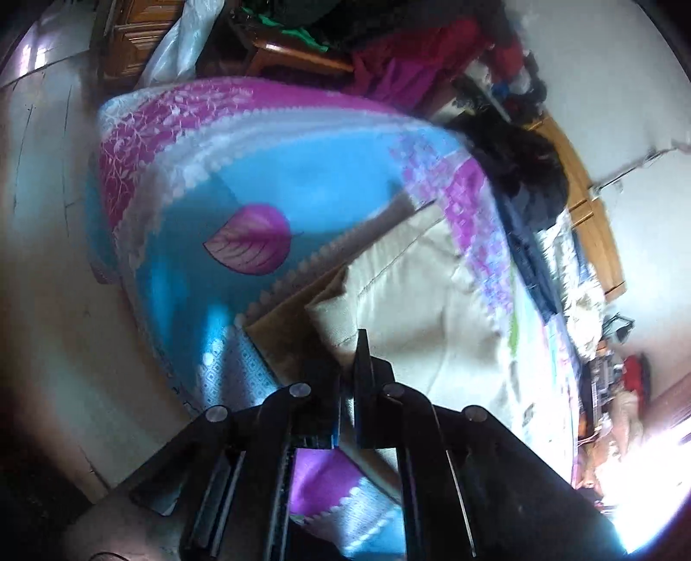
The distance from the camera to the spot at (552, 166) is 86.9 centimetres.
As far as I can tell, the bedspread near (260, 190) is 15.4 centimetres from the camera.
The spot at (552, 154) has a depth from the camera of 87.3 centimetres.
